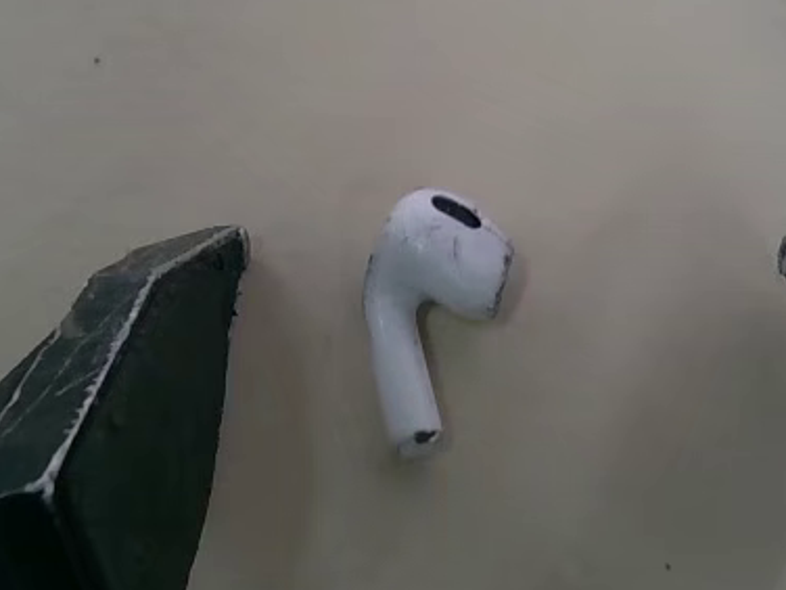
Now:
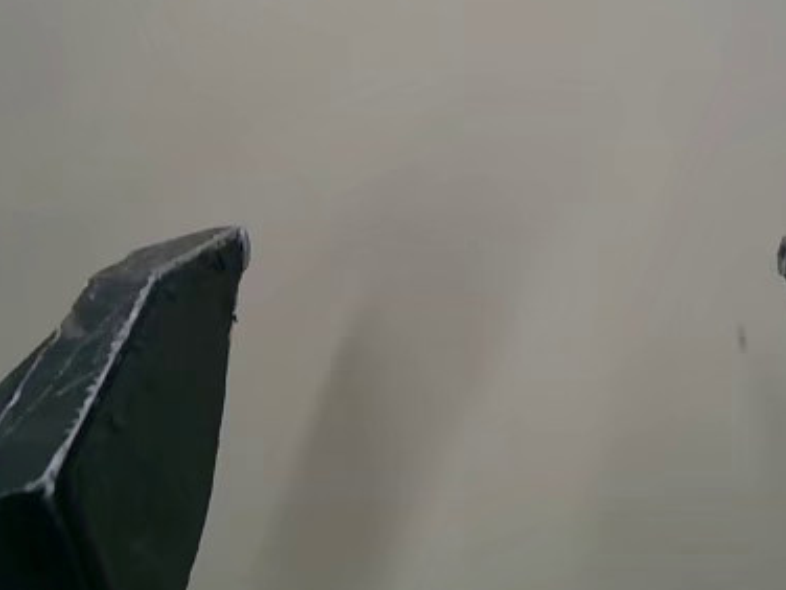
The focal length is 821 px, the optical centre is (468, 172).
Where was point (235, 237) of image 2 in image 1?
on the gripper
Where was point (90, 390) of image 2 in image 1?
on the gripper
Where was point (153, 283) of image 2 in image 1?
on the gripper
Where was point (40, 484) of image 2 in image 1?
on the gripper
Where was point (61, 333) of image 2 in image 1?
on the gripper
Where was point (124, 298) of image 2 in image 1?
on the gripper
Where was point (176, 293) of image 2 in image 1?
on the gripper
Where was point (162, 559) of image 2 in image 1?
on the gripper
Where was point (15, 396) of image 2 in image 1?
on the gripper
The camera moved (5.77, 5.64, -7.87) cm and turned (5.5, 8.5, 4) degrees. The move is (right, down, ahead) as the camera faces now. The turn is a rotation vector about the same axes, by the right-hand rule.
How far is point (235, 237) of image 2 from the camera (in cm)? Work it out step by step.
In image 1: it moves with the camera, so can't triangulate
Estimated depth ≈ 9.9 cm
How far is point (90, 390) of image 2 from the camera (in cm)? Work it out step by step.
In image 1: it moves with the camera, so can't triangulate
Estimated depth ≈ 6.3 cm
